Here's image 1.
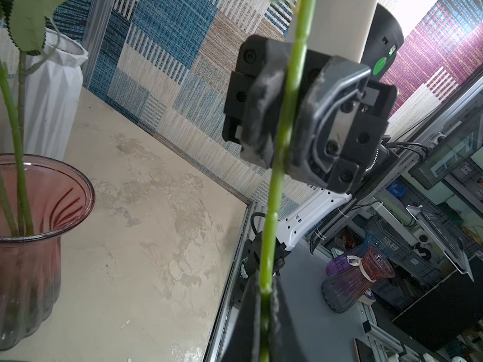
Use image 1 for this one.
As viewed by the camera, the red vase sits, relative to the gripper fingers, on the left.
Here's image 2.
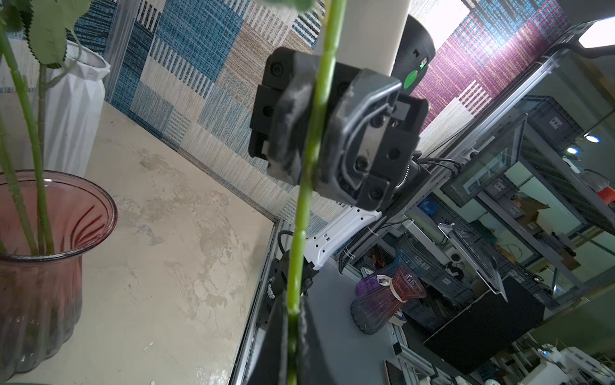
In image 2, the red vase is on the left.
